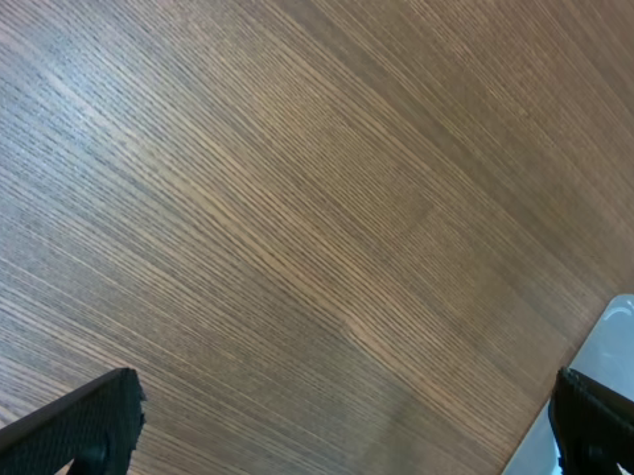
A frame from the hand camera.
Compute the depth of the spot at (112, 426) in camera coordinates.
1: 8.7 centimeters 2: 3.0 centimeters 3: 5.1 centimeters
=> 1
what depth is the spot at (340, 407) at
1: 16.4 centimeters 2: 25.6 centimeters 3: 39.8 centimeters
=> 2
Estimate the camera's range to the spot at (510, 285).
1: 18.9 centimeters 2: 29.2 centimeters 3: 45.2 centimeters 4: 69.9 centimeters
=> 2
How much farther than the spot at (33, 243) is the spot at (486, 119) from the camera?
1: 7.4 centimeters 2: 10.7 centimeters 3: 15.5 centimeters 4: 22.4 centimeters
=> 1
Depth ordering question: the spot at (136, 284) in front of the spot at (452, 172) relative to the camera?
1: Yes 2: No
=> 1
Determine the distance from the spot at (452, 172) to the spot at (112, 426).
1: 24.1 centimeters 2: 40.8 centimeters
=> 1
